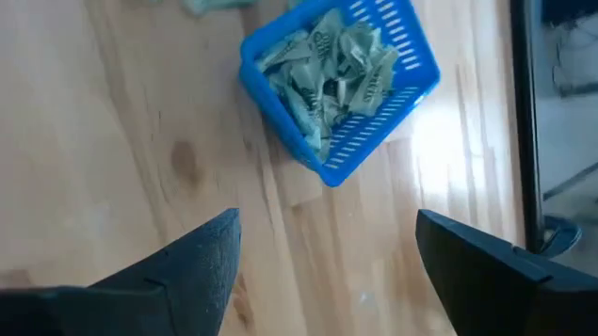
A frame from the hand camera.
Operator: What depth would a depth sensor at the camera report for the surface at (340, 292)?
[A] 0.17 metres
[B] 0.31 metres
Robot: B
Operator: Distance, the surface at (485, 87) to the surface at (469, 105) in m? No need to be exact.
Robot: 0.05 metres
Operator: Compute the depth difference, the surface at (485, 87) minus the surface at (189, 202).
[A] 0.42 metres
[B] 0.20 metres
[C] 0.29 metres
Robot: B
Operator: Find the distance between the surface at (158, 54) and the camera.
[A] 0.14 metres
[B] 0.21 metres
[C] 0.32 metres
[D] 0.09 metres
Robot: B
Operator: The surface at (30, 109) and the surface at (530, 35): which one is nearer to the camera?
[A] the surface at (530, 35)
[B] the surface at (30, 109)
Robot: B
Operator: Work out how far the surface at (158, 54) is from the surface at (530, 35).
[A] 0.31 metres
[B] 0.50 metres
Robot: B
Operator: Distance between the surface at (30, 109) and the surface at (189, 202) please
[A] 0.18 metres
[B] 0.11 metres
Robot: B
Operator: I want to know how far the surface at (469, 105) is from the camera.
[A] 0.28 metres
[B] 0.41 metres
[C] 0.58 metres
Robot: B
